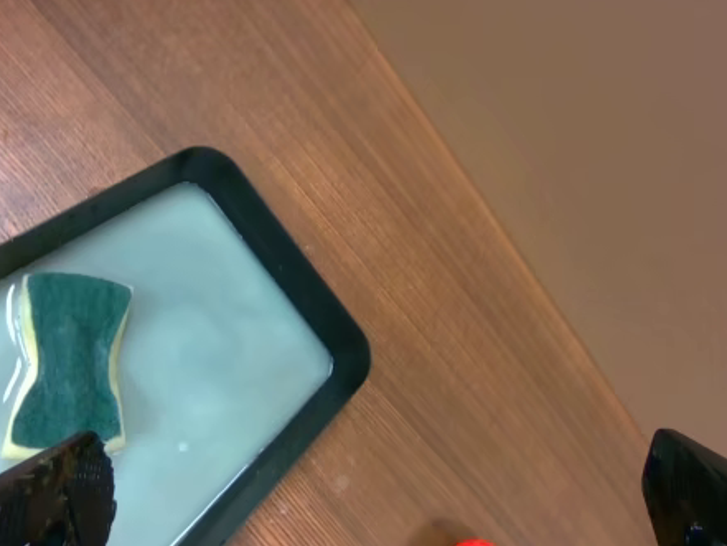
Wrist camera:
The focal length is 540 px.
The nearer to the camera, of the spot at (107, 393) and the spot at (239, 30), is the spot at (107, 393).
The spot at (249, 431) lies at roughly 33.9 cm from the camera.
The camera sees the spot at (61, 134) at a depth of 33.0 cm.
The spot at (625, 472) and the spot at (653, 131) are 35.8 cm apart.
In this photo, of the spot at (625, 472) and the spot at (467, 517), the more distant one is the spot at (625, 472).
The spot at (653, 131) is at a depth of 41.6 cm.
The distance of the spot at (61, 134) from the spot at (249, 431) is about 21.6 cm.
